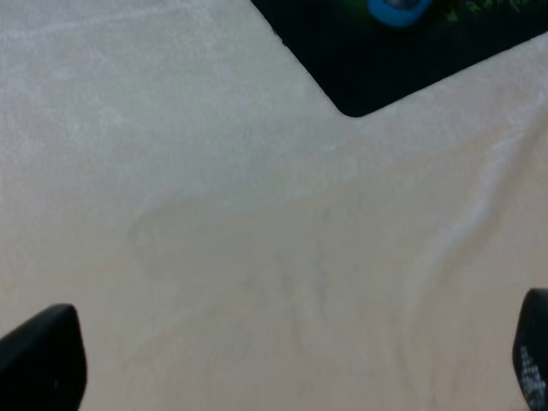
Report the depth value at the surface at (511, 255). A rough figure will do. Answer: The surface at (511, 255) sits about 38 centimeters away.
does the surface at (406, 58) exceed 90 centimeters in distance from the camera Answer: Nope.
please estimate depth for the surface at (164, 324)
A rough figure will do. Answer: Depth: 35 centimeters.
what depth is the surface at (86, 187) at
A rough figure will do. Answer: Looks like 40 centimeters.
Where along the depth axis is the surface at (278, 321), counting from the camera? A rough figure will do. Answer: I'd estimate 35 centimeters.
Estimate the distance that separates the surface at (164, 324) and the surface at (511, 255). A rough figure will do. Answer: About 25 centimeters.
